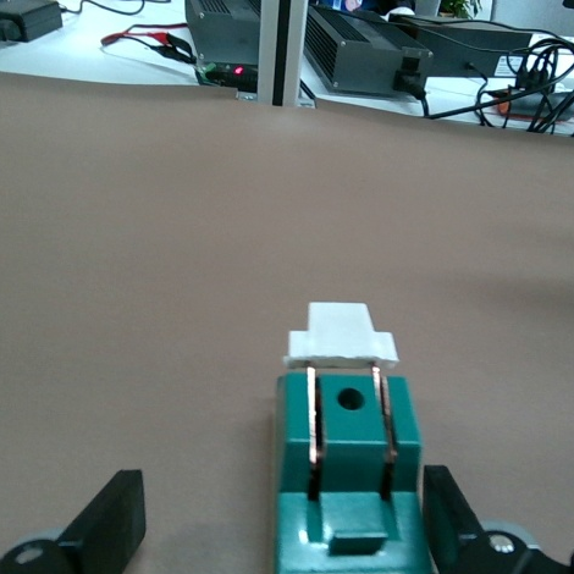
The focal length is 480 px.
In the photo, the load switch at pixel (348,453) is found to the right of the gripper.
